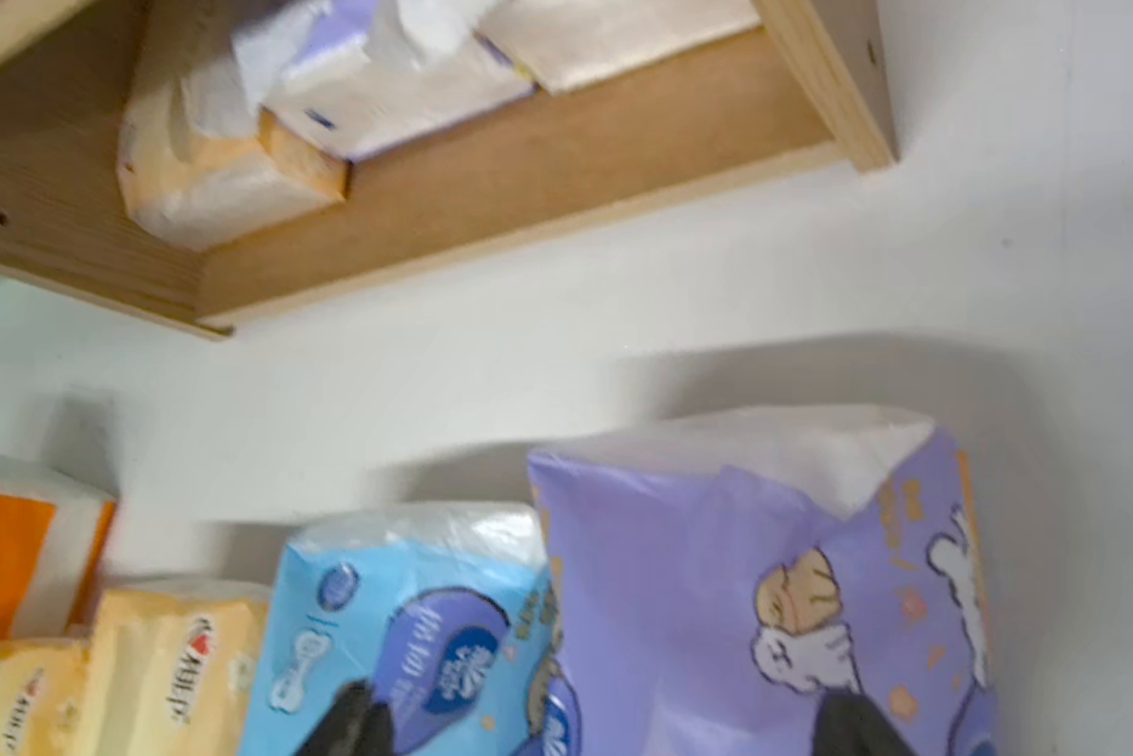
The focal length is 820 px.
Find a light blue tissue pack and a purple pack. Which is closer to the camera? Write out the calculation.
Light blue tissue pack: at (413, 602), depth ≈ 22.1 cm
Purple pack: at (761, 541), depth ≈ 17.4 cm
Compare the depths: 17.4 < 22.1
Answer: purple pack
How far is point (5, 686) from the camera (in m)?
0.299
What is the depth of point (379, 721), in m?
0.094
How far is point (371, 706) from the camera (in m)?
0.092
